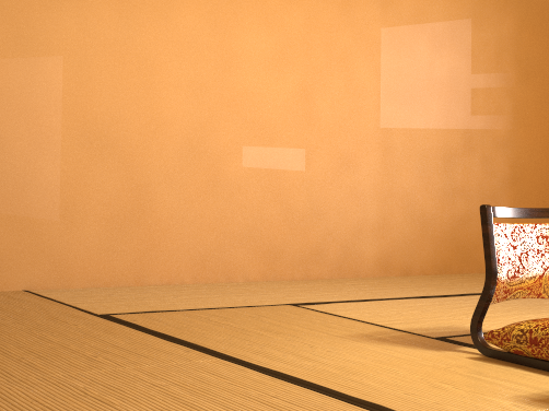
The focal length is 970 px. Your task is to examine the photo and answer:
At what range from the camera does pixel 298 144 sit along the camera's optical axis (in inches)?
221

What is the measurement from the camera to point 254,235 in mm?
5484

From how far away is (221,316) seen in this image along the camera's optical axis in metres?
4.18

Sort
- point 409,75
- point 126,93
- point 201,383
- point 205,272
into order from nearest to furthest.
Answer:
point 201,383 < point 126,93 < point 205,272 < point 409,75

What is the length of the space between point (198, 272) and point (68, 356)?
2122 mm

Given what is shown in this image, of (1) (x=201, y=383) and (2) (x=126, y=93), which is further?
(2) (x=126, y=93)

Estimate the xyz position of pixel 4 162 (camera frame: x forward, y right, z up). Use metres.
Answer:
(4.65, -1.27, 0.21)

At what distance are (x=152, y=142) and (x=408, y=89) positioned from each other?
1.84 m

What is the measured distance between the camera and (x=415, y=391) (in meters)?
2.87

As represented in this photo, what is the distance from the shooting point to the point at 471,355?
3.49 meters

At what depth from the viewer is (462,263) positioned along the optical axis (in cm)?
645

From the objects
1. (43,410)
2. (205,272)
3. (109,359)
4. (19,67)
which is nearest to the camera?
(43,410)

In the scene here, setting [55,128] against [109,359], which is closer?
[109,359]

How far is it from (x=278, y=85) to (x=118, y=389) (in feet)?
9.97

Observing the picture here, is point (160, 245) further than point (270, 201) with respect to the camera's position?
No

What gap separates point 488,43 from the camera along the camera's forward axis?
21.3 ft

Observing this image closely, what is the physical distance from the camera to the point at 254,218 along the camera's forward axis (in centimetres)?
548

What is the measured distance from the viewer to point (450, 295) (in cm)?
524

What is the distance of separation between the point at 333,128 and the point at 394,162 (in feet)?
1.75

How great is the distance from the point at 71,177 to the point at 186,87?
2.61ft

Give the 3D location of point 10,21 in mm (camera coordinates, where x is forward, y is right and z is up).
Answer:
(4623, -1247, 873)

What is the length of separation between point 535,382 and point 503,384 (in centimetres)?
12

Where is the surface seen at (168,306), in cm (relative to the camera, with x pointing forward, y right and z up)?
(442, -47, -45)
